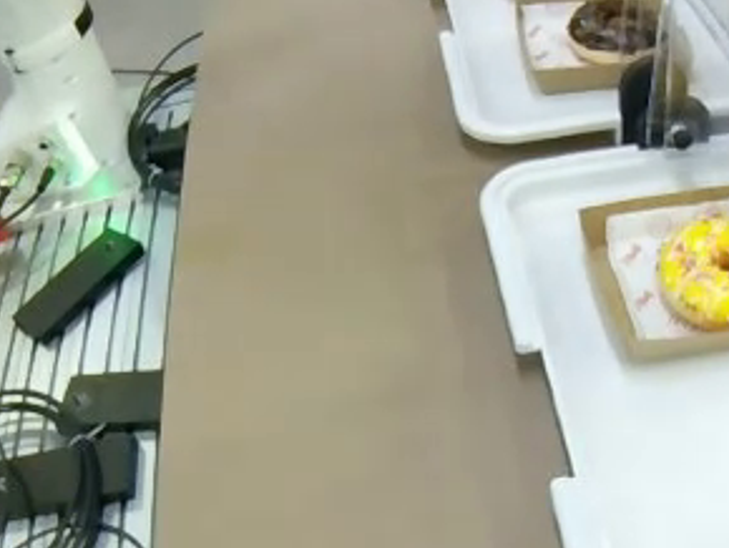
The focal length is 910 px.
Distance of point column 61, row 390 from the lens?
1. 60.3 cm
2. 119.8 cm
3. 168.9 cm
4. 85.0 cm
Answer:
4.
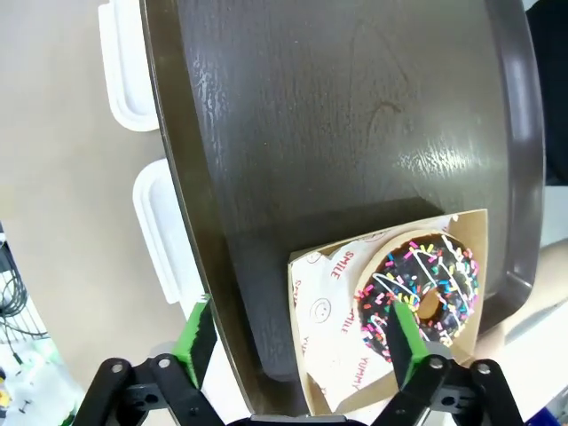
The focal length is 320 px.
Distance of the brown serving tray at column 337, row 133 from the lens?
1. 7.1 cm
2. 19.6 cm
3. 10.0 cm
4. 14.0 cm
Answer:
2.
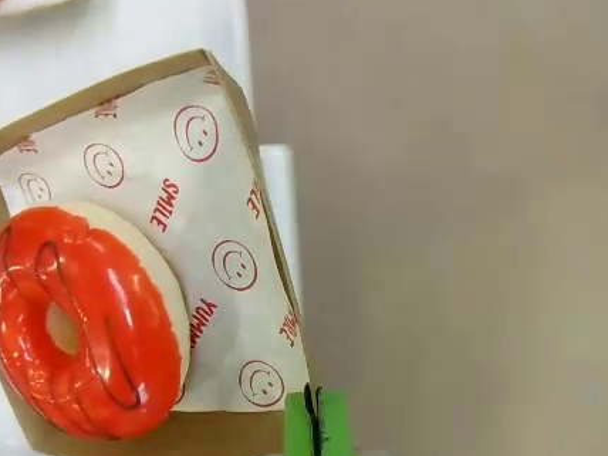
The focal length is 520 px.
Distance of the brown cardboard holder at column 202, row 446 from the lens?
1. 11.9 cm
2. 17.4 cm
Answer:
2.
